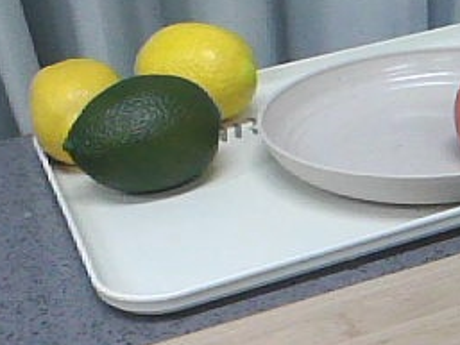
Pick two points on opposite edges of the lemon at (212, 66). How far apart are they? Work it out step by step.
Real size ≈ 7.4 cm
Opposite edges: (153, 35), (254, 89)
Size in pixels = √((254 − 153)² + (89 − 35)²) = 115 px
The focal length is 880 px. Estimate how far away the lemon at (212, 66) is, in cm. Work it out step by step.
Depth = focal length × real size / size in pixels = 880 × 7.4 / 115 = 56.6 cm
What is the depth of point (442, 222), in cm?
42.0
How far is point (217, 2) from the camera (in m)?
0.647
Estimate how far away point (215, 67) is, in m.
0.547
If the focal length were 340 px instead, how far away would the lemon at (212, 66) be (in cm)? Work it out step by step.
Depth = focal length × real size / size in pixels = 340 × 7.4 / 115 = 21.9 cm
